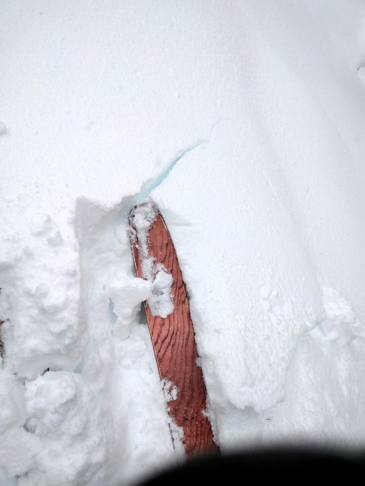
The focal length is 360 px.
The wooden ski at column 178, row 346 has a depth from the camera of 84.2 cm.
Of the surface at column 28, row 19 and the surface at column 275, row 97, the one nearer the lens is the surface at column 28, row 19.
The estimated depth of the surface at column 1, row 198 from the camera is 75.3 cm.
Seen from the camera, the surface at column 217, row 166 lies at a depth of 94.7 cm.
